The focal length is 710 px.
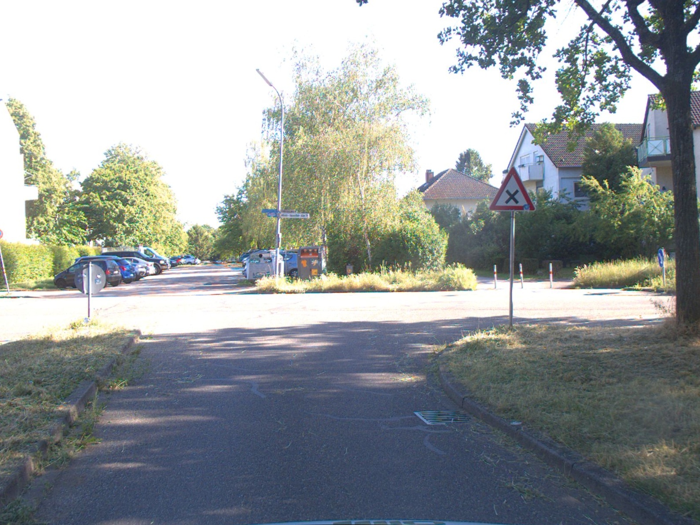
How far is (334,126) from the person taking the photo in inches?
1632

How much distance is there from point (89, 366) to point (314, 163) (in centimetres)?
3246

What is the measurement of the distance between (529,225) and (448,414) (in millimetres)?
30746

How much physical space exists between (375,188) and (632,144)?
22.2 m

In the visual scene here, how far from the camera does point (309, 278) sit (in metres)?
34.5

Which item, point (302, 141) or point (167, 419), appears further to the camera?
point (302, 141)

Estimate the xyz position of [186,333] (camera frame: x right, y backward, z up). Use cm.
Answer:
(-338, -1457, -139)

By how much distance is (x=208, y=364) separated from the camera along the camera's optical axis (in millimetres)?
10356

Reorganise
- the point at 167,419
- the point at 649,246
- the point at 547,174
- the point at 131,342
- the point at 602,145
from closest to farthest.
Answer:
the point at 167,419
the point at 131,342
the point at 649,246
the point at 602,145
the point at 547,174

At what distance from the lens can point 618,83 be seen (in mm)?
13195

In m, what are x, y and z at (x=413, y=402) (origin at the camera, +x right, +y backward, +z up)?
(0.68, -7.56, -1.42)

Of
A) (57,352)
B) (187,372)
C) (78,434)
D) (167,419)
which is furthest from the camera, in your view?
(57,352)

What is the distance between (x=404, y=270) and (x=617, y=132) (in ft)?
69.7

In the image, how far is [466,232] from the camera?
157 ft

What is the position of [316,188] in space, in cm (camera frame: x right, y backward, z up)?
(-197, -4086, 409)

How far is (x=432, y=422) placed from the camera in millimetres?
6729

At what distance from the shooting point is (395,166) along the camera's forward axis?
4129 cm

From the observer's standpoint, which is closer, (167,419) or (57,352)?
(167,419)

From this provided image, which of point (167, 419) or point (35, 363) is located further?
point (35, 363)

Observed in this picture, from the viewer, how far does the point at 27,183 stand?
72.1 meters

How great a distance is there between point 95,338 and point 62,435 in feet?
22.6

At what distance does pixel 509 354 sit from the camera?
30.9ft

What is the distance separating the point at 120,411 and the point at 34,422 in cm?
132
